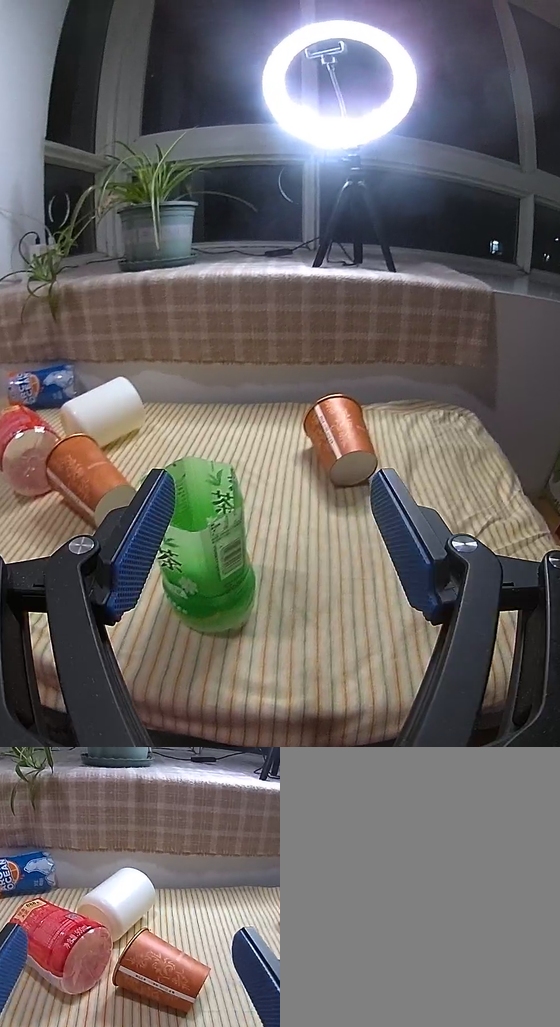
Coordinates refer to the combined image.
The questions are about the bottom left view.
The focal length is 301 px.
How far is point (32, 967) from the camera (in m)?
0.323
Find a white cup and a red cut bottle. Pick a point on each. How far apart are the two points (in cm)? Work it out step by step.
White cup: pixel (120, 899), depth ≈ 36.5 cm
Red cut bottle: pixel (72, 946), depth ≈ 26.3 cm
Offset in the image plane ≈ 5.0 cm
Depth offset = 36.5 - 26.3 = 10.2 cm
Total distance = sqrt(offset in the image plane^2 + depth offset^2) = sqrt(5.0^2 + 10.2^2) = 11.4 cm
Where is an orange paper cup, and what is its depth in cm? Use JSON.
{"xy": [162, 972], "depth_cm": 26.5}
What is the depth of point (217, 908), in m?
0.459
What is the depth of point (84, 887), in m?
0.528
